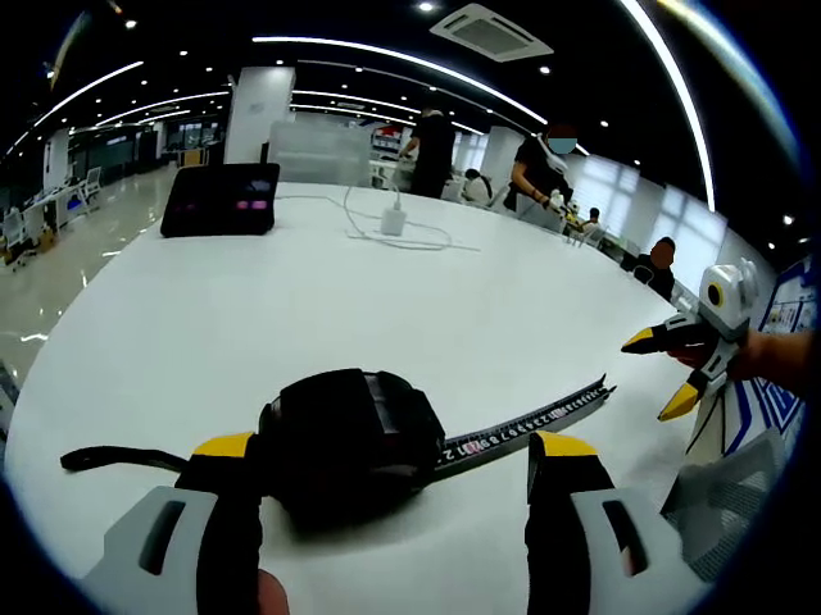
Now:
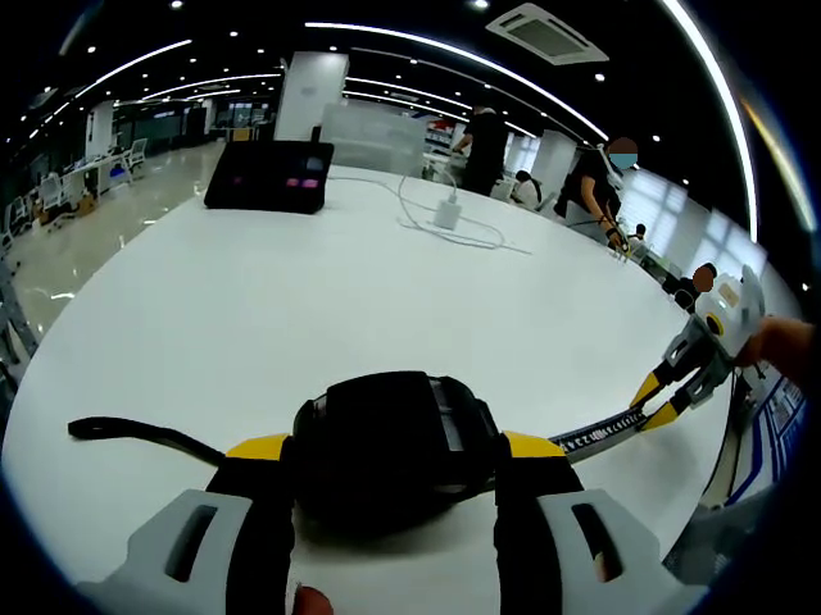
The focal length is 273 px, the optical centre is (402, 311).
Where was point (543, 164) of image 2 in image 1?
[492, 160]
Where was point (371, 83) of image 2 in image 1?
[317, 95]
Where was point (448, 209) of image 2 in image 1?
[393, 216]
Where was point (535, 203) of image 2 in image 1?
[486, 199]
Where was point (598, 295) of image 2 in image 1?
[550, 282]
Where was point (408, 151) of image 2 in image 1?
[355, 161]
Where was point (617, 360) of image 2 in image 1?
[573, 341]
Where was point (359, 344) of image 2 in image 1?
[314, 354]
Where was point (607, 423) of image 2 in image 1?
[566, 401]
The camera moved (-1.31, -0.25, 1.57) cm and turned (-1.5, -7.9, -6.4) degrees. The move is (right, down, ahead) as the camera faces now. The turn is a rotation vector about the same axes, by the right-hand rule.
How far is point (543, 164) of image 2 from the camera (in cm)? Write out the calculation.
Match in image 1: (492, 160)
Lens distortion: too large to triangulate
Estimated depth ≈ 489.6 cm
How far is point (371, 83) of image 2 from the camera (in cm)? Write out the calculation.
Match in image 1: (317, 95)
Lens distortion: too large to triangulate
Estimated depth ≈ 440.9 cm
